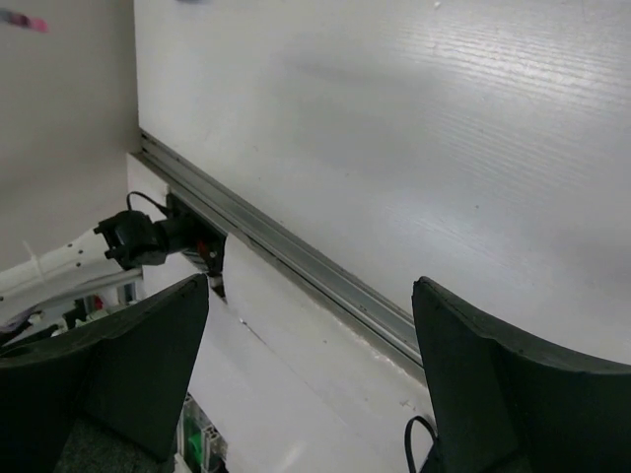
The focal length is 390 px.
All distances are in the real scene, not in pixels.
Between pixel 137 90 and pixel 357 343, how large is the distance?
64.7cm

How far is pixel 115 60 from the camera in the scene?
2.443 feet

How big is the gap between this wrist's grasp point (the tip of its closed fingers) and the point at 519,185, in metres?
0.225

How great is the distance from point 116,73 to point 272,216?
0.498 metres

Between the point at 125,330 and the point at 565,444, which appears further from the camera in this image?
the point at 125,330

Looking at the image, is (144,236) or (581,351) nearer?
(581,351)

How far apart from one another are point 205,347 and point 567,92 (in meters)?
0.749

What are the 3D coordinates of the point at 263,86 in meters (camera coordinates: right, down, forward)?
(-0.076, -0.185, 0.484)

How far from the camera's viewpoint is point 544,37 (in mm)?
266

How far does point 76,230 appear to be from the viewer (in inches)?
33.17

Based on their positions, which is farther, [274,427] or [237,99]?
[274,427]

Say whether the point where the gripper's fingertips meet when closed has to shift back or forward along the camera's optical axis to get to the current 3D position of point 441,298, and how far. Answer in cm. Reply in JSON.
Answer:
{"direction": "back", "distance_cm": 3.4}

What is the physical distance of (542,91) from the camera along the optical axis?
0.274m

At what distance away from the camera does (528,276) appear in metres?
0.310

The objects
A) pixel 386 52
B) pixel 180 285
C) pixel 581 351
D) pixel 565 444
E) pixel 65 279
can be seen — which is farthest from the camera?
pixel 65 279

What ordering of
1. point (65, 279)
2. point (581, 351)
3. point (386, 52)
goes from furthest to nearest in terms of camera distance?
point (65, 279)
point (386, 52)
point (581, 351)

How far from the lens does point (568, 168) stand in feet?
0.897

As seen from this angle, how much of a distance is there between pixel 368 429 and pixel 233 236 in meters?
0.336

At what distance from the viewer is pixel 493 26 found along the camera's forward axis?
28.6cm

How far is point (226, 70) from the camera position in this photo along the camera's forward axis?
0.533m

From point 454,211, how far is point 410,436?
0.858 feet

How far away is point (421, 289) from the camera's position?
0.134 metres

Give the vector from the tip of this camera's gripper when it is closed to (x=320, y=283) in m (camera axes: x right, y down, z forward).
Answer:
(0.002, 0.045, 0.350)

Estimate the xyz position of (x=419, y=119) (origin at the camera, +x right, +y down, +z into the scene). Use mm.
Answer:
(85, -102, 346)

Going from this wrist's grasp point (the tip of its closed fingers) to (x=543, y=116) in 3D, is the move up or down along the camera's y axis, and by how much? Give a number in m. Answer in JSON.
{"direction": "up", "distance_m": 0.104}

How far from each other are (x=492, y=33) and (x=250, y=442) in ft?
2.538

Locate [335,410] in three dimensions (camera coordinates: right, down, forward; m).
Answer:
(0.016, 0.243, 0.529)
